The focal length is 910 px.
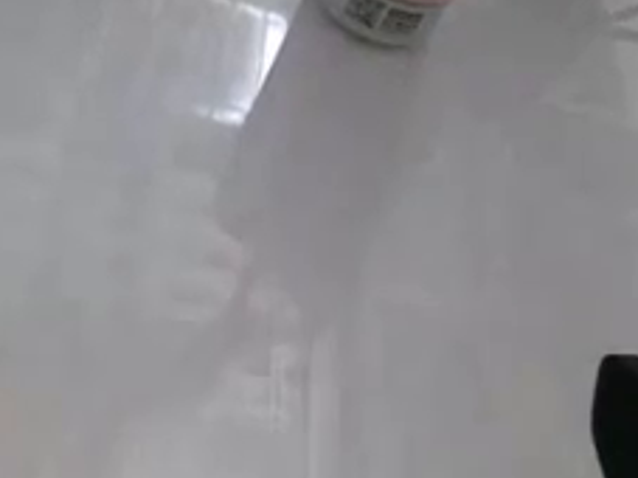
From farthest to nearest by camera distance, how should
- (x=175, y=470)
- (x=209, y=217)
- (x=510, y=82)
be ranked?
(x=510, y=82) → (x=209, y=217) → (x=175, y=470)

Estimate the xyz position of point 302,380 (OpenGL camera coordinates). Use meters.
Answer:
(-0.006, -0.045, -0.293)

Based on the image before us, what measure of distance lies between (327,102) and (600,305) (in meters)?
0.130

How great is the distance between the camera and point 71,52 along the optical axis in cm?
33.9

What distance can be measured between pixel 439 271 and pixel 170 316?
0.349 feet

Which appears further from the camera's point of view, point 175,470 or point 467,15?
point 467,15

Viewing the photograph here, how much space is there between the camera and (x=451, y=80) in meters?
0.413

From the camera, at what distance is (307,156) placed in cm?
35.3

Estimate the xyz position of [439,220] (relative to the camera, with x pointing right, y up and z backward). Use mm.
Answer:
(44, 7, -359)

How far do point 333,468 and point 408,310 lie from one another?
70 mm

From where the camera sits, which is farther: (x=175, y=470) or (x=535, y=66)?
(x=535, y=66)

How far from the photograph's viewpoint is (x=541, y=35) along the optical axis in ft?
1.502

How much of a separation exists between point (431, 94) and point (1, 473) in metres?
0.245

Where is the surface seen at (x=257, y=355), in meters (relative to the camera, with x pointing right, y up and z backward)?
(-0.021, -0.037, -0.293)

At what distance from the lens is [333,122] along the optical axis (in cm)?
37.0

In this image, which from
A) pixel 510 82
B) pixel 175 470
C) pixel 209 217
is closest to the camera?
pixel 175 470

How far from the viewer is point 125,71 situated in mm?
343

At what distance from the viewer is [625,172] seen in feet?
1.373

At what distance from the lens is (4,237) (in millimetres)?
282

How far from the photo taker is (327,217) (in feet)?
1.111

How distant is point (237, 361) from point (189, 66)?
0.425ft

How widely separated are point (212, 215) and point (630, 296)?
0.169m

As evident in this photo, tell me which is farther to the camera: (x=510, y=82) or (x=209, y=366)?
(x=510, y=82)
